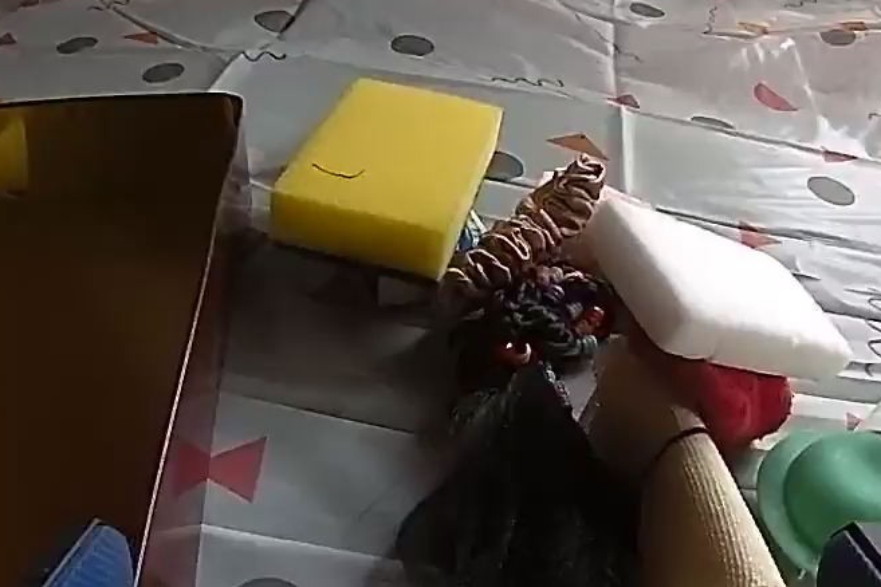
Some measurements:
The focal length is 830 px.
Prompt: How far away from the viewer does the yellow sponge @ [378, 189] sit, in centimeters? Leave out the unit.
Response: 30.4

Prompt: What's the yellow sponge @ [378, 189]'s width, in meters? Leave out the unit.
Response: 0.072

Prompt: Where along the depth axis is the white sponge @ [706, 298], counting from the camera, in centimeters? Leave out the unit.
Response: 23.2

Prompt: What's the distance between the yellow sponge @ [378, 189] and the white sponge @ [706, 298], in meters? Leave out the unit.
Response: 0.131

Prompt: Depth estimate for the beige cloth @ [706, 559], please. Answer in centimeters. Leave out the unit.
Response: 21.5

